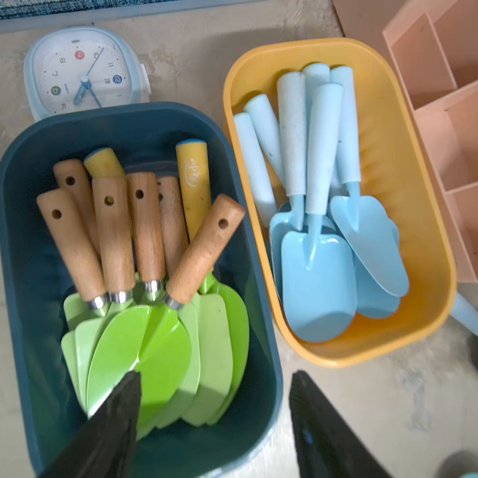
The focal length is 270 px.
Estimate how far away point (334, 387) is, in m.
0.255
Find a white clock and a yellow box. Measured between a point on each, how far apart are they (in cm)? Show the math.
White clock: at (85, 69), depth ≈ 22.2 cm
Yellow box: at (425, 231), depth ≈ 23.7 cm
Offset in the image plane ≈ 31.9 cm
Depth offset = 23.7 - 22.2 = 1.5 cm
Distance = √(offset in the image plane² + depth offset²) = √(31.9² + 1.5²) = 31.9 cm
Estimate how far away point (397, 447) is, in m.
0.258
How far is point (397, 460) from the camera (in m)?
0.257
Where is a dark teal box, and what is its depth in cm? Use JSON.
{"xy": [14, 231], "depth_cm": 17.5}
